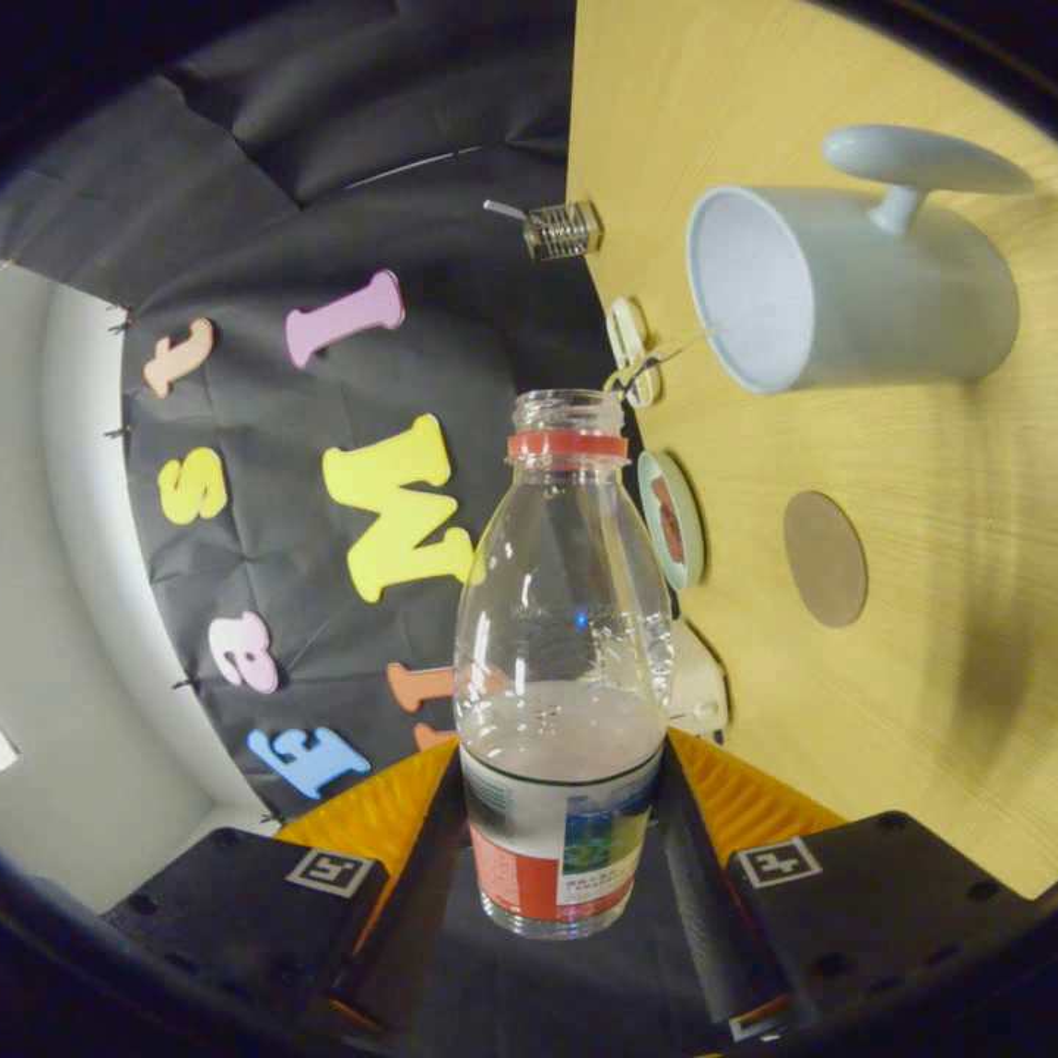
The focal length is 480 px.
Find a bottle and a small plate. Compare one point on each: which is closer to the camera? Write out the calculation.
Bottle: pixel (563, 614), depth ≈ 10.0 cm
Small plate: pixel (667, 501), depth ≈ 59.6 cm
Comparison: 10.0 < 59.6
Answer: bottle
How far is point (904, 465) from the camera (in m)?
0.183
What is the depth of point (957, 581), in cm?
15.9
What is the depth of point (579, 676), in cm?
9.9
